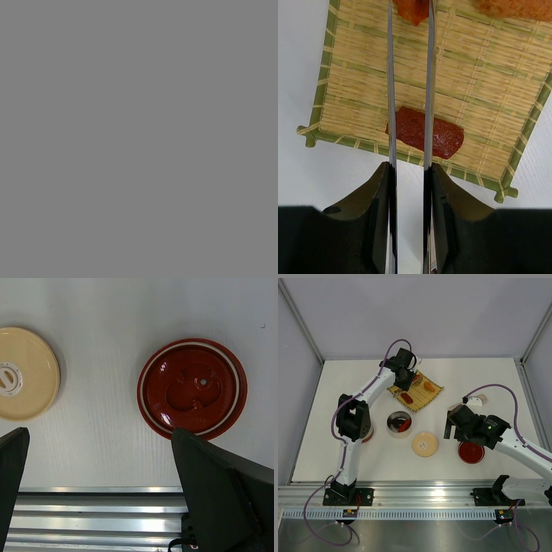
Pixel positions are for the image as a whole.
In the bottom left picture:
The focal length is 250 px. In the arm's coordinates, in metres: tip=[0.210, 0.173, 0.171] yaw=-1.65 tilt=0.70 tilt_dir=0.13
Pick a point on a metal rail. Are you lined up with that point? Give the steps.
Metal rail: at (99, 515)
Spot straight below the gripper: (123, 392)
Error right in the picture ≈ -0.031 m
Error up in the picture ≈ -0.169 m
Picture right, in the arm's axes = (cos(yaw), sin(yaw)) = (cos(-1.65), sin(-1.65)) = (-0.079, -0.997)
Picture up, in the arm's axes = (-sin(yaw), cos(yaw)) = (0.997, -0.079)
Move = error right · picture right + error up · picture up = -0.031 · (-0.079, -0.997) + (-0.169) · (0.997, -0.079) = (-0.166, 0.044) m
Goal = tip + move = (0.210, 0.173) + (-0.166, 0.044) = (0.044, 0.217) m
Length of the move = √((-0.166)² + 0.044²) = 0.172 m
Lined up (within 0.02 m)? 0.172 ≥ 0.02, so no
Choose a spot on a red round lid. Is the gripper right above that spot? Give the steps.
Red round lid: at (192, 388)
Spot straight below the gripper: (123, 392)
Error right in the picture ≈ 0.077 m
Error up in the picture ≈ 0.007 m
Picture right, in the arm's axes = (cos(yaw), sin(yaw)) = (cos(-1.65), sin(-1.65)) = (-0.079, -0.997)
Picture up, in the arm's axes = (-sin(yaw), cos(yaw)) = (0.997, -0.079)
Move = error right · picture right + error up · picture up = 0.077 · (-0.079, -0.997) + 0.007 · (0.997, -0.079) = (0.001, -0.077) m
Goal = tip + move = (0.210, 0.173) + (0.001, -0.077) = (0.211, 0.096) m
Length of the move = √(0.001² + (-0.077)²) = 0.077 m
Lined up (within 0.02 m)? 0.077 ≥ 0.02, so no
